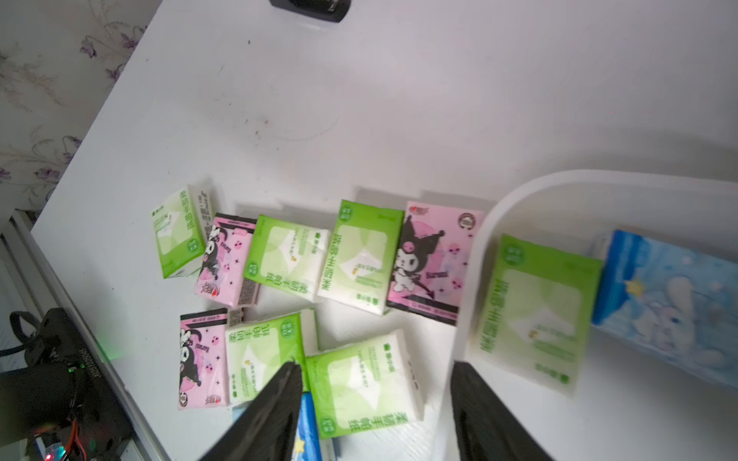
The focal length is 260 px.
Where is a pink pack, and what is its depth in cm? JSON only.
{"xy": [439, 229], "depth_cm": 17.5}
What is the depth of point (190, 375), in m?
0.212
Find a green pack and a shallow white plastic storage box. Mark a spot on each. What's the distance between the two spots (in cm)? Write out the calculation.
Green pack: at (536, 315), depth ~ 14.6 cm
Shallow white plastic storage box: at (642, 410), depth ~ 14.9 cm
Difference across the image ~ 8.2 cm
Depth difference = 14.9 - 14.6 = 0.3 cm
Distance = sqrt(difference across the image**2 + depth difference**2) = sqrt(8.2**2 + 0.3**2) = 8.2 cm
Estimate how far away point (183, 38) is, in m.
0.337
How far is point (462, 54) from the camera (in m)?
0.219
